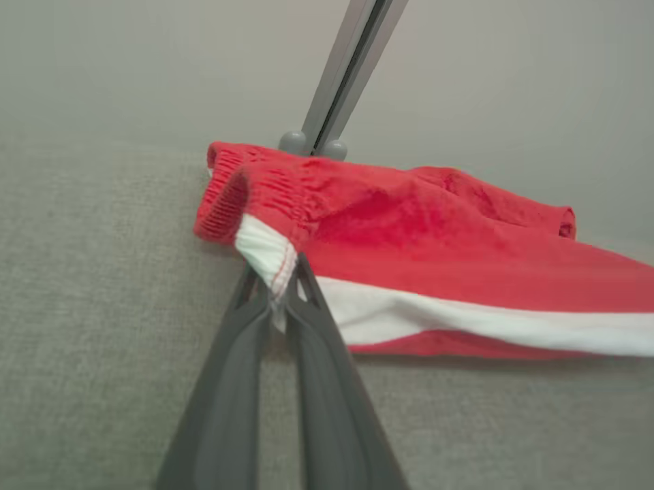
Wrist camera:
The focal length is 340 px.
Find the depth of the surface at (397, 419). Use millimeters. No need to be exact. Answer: 136 millimetres.
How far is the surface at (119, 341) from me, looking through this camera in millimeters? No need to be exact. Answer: 113 millimetres.
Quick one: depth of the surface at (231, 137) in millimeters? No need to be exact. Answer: 496 millimetres.
